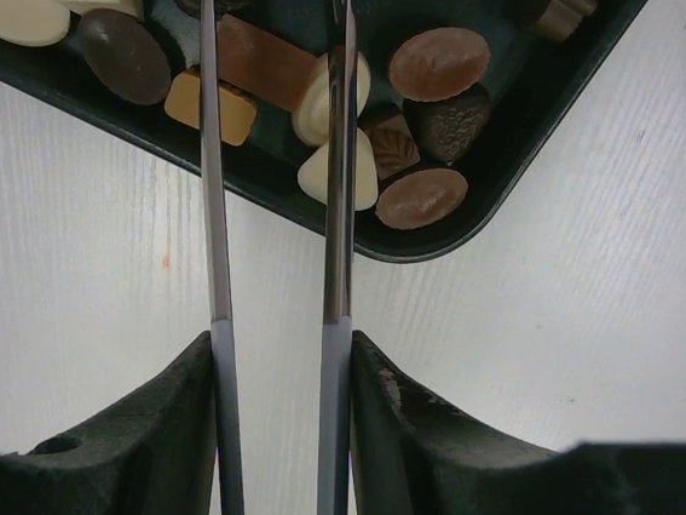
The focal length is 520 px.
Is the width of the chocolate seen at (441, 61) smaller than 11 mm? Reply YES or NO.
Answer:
NO.
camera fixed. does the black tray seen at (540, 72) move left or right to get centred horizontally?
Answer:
Left.
